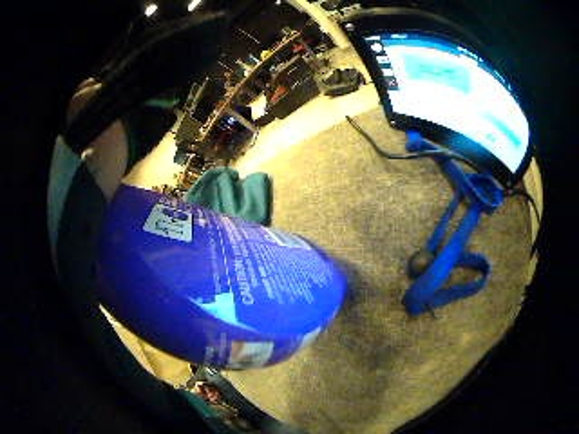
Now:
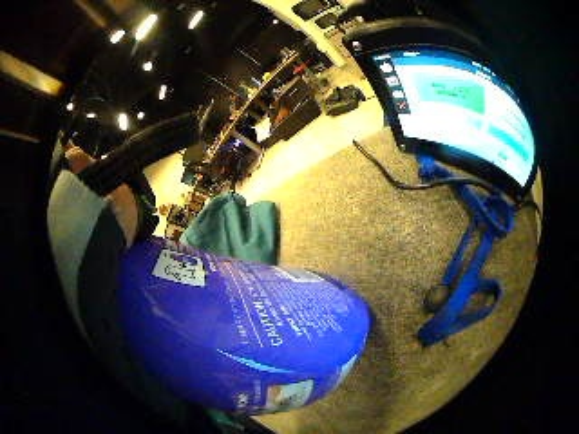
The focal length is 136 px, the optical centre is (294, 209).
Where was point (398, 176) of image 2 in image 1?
[387, 149]
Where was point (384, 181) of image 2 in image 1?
[373, 153]
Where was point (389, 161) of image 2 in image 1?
[380, 136]
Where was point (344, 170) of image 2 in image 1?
[336, 143]
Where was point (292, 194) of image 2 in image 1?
[284, 165]
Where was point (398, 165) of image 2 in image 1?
[388, 139]
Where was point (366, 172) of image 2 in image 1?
[356, 145]
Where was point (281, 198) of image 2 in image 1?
[274, 169]
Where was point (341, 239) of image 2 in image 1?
[329, 206]
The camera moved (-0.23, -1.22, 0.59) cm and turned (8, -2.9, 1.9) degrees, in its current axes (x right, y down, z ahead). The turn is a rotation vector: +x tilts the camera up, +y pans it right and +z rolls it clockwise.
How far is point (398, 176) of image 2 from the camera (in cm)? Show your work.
Same point in image 1: (387, 149)
Lens distortion: too large to triangulate
Depth by eye ≈ 8.4 cm
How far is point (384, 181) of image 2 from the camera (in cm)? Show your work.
Same point in image 1: (373, 153)
Lens distortion: too large to triangulate
Depth by eye ≈ 9.2 cm
